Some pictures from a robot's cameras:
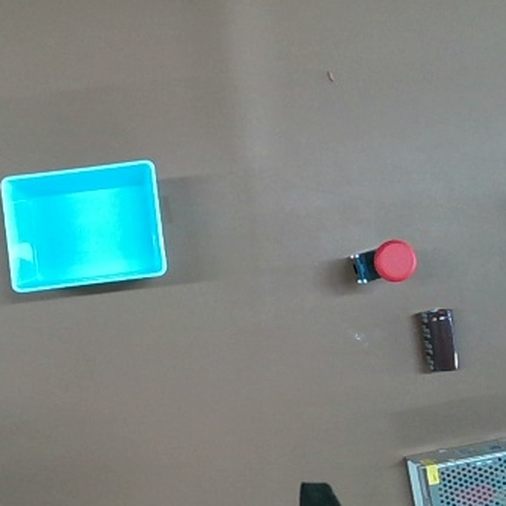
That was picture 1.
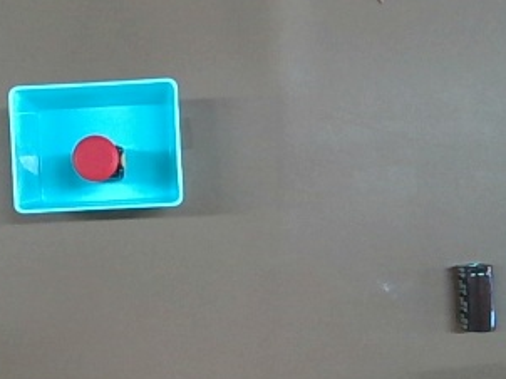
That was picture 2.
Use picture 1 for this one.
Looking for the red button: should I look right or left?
right

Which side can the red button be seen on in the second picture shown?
left

